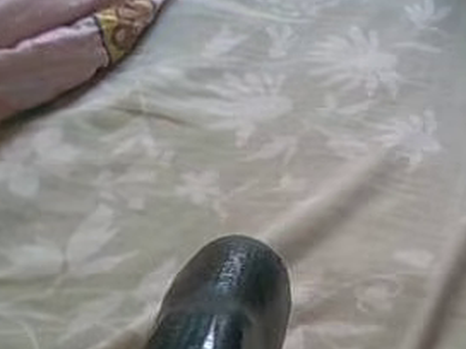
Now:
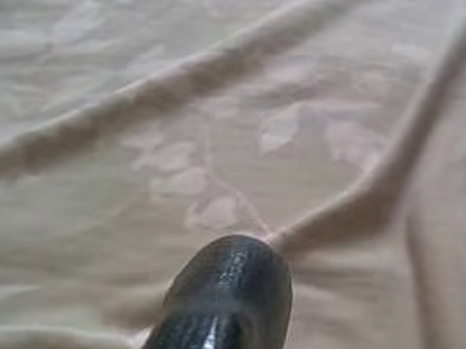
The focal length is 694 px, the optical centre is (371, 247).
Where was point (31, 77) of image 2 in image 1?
[48, 304]
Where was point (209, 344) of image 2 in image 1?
on the gripper
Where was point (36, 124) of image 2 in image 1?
out of view
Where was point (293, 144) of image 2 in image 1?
out of view
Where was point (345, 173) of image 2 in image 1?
out of view
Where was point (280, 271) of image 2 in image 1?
on the gripper
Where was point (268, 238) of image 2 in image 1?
out of view
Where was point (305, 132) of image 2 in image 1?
out of view
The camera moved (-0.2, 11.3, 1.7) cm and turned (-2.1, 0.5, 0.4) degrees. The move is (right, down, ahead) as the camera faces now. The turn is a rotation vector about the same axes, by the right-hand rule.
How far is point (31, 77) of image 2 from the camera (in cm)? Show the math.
In image 1: (48, 304)
Lens distortion: small
Without the rotation = (48, 304) rotated by (2.1, -0.5, -0.4) degrees = (42, 281)
Shift in y = 281 - 77 = 204 px
Pixels from centre = 281 - 247 = 34 px
Depth = (focal length * move down - pixels from centre * move ahead) / shift = (694 * 11.3 - 34 * 1.7) / 204 = (7842.2 - 57.8) / 204 = 7784.4 / 204 = 38.2 cm
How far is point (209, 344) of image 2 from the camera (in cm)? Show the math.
In image 1: it moves with the camera, so can't triangulate
Estimated depth ~ 7.0 cm
